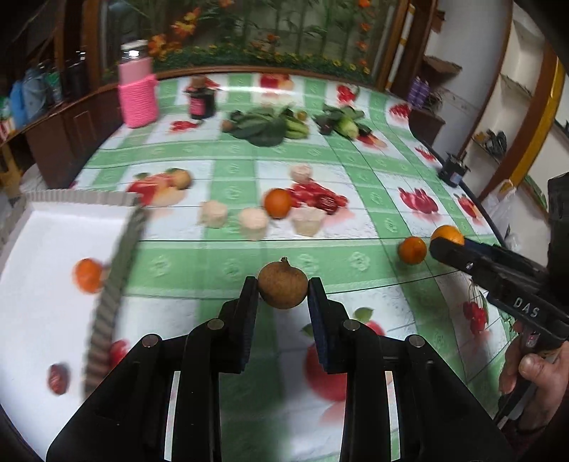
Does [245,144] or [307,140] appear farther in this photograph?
[307,140]

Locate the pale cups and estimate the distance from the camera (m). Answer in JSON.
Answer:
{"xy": [253, 220], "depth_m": 0.202}

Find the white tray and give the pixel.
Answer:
[43, 302]

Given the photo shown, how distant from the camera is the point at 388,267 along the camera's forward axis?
0.699 ft

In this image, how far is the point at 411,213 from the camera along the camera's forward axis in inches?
11.08

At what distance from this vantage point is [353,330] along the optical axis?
0.07m

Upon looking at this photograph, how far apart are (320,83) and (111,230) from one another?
1.839 feet

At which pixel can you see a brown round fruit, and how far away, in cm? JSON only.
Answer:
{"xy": [283, 283], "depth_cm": 10.8}

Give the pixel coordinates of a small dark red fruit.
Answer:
(58, 379)

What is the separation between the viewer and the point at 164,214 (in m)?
0.21

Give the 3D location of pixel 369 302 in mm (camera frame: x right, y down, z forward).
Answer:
(80, 65, 183)

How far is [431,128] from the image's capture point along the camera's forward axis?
1.23m

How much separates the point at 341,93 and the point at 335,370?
619mm

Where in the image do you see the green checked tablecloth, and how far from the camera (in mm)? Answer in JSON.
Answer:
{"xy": [356, 171], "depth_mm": 323}

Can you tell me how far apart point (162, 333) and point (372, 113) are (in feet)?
2.20

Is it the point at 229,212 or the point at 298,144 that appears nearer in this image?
the point at 229,212

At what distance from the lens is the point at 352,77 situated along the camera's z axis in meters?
1.08

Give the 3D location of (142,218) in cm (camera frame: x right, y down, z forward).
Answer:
(-14.0, -1.5, 18.9)

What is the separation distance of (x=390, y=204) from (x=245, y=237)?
8.21 inches

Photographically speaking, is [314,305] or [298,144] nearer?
[314,305]

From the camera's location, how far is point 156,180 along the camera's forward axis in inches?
9.69

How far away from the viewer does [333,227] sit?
0.24 meters
